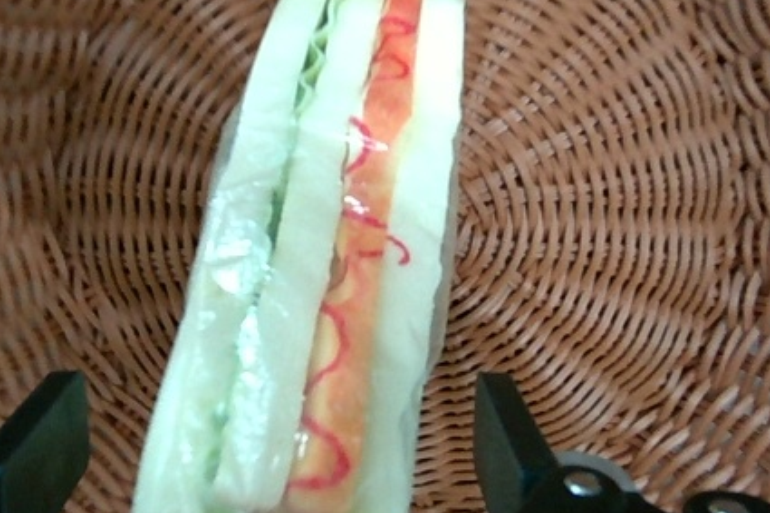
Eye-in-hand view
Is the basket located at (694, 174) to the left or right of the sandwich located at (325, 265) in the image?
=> Right
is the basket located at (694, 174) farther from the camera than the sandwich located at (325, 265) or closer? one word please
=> Farther
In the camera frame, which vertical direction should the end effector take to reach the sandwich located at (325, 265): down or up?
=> Up
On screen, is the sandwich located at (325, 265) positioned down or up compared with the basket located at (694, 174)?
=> Down
